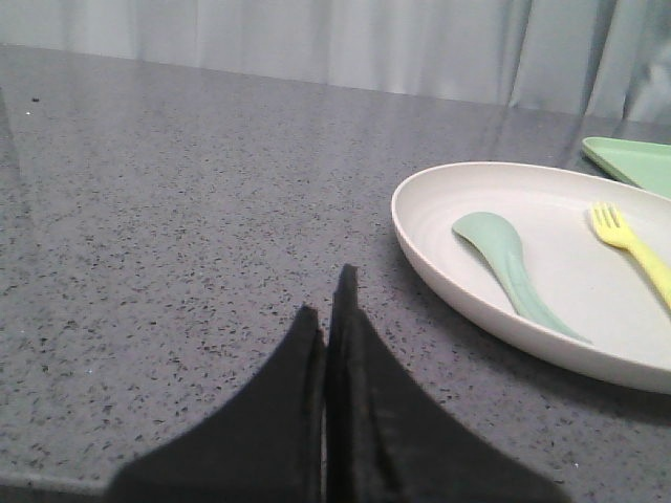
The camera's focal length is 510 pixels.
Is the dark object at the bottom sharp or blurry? Blurry
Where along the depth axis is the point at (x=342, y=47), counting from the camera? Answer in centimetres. Roughly 70 centimeters from the viewpoint.
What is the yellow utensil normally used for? Picking up food
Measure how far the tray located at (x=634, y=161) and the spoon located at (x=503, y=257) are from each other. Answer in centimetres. Roughly 33 centimeters.
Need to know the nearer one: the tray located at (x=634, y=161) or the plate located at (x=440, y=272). It looks like the plate is nearer.
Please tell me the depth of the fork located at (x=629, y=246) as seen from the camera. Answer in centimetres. It's roughly 33 centimeters from the lens.
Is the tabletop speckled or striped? Speckled
